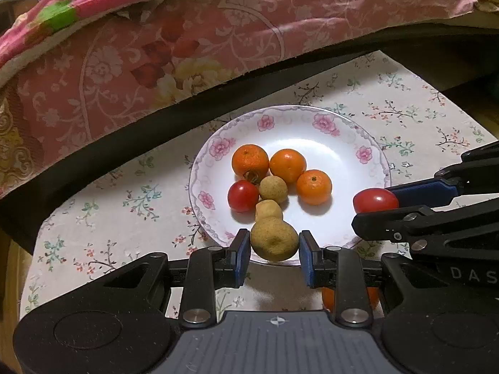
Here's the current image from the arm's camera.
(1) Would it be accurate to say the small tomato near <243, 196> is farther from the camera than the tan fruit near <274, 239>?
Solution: yes
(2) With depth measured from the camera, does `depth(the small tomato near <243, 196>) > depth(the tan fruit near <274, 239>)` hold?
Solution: yes
